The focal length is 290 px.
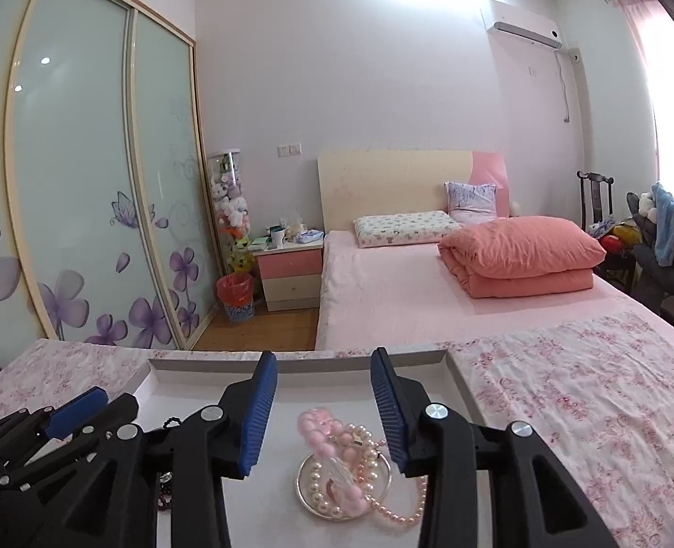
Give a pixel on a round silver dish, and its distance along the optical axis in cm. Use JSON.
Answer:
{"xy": [310, 502], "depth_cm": 15.3}

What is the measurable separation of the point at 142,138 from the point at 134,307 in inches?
36.41

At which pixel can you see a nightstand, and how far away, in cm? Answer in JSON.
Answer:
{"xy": [289, 269], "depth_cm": 192.8}

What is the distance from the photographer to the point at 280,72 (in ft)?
5.844

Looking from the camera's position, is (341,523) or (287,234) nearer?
(341,523)

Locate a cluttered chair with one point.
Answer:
(666, 240)

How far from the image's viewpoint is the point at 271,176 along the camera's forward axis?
2060mm

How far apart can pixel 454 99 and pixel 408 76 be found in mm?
392

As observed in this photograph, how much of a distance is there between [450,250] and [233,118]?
178.5cm

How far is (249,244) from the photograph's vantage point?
2006 mm

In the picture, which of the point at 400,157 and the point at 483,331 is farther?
the point at 400,157

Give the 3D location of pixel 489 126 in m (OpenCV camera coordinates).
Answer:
(1.232, -1.187, 1.900)

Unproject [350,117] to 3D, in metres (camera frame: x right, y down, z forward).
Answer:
(0.109, -1.137, 1.917)

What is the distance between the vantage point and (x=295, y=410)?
0.245 metres

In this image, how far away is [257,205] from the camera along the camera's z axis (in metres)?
2.131

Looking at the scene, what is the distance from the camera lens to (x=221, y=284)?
1.927 meters

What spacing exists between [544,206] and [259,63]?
104.74 inches

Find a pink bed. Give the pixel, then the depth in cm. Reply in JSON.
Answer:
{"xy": [419, 298], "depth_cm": 109.9}

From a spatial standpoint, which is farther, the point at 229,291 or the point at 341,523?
the point at 229,291

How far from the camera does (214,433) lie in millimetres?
66

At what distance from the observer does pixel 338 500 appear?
152 millimetres
